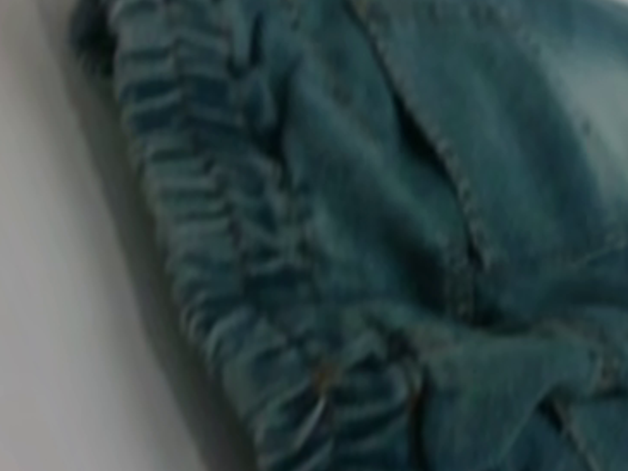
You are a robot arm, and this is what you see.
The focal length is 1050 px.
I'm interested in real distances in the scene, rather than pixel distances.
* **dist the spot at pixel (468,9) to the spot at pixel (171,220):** 22.3 centimetres.
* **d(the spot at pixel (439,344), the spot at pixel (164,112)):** 10.4 centimetres.
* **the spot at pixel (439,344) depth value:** 29.9 centimetres.
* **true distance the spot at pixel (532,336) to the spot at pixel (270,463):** 9.7 centimetres.
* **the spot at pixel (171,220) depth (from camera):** 29.2 centimetres.
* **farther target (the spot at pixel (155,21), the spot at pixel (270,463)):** The spot at pixel (155,21).
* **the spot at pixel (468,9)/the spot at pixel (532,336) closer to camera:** The spot at pixel (532,336).
